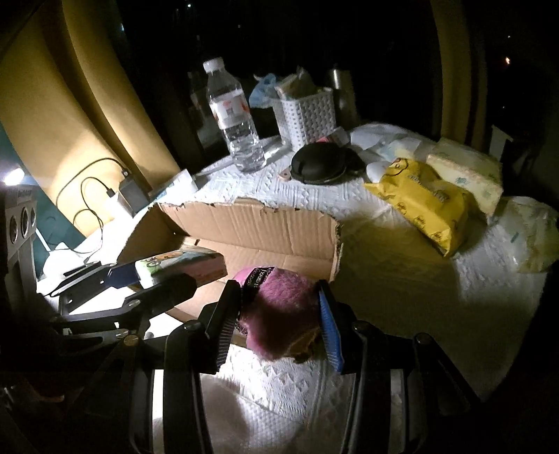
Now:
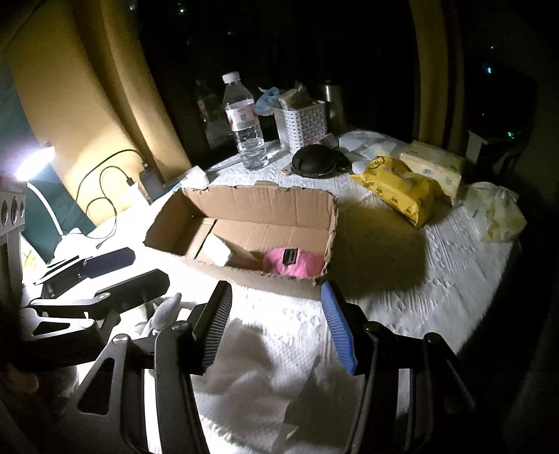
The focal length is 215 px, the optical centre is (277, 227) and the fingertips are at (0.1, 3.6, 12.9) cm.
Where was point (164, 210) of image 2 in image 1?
[138, 230]
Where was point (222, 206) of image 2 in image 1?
[202, 225]
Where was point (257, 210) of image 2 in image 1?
[242, 232]
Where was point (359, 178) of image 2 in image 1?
[375, 188]
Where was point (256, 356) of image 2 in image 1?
[229, 417]
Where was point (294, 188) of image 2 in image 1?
[284, 209]
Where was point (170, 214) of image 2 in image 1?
[146, 233]
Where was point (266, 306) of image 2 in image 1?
[245, 360]
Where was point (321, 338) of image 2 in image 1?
[308, 405]
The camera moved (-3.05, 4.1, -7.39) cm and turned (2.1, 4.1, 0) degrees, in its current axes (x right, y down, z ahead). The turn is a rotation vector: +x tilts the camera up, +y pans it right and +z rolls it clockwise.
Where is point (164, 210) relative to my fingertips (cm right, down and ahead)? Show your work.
Same point in image 1: (138, 230)
Lens distortion: too large to triangulate
Estimated depth ≈ 31.1 cm
Right of the camera ≈ -18.3 cm
Down from the camera ≈ -2.7 cm
Offset = (right, down, depth) − fingertips = (-18.3, -2.7, 31.1) − (0.1, 3.6, 12.9) = (-18.4, -6.3, 18.2) cm
Between the fingers? no
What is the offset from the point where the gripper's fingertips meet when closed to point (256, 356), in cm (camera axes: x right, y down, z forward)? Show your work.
Same point in image 1: (229, 417)
Lens distortion: too large to triangulate
Estimated depth ≈ 20.3 cm
Right of the camera ≈ -2.2 cm
Down from the camera ≈ 14.0 cm
Offset = (right, down, depth) − fingertips = (-2.2, 14.0, 20.3) − (0.1, 3.6, 12.9) = (-2.3, 10.4, 7.4) cm
Between the fingers? no
